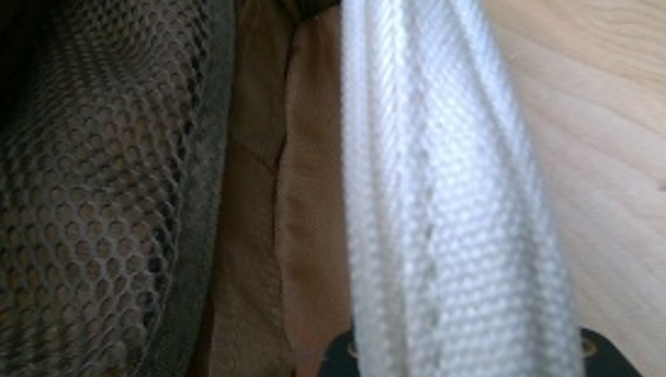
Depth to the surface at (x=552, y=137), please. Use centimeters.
About 18.2 centimeters from the camera.
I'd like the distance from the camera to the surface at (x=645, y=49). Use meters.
Roughly 0.189 meters from the viewpoint.
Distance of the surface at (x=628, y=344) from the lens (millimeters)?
Close to 136 millimeters.
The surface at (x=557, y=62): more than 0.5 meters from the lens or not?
no
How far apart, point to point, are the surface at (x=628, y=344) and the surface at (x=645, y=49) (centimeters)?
I get 11.4 centimeters.
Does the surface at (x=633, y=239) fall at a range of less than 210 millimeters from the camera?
yes
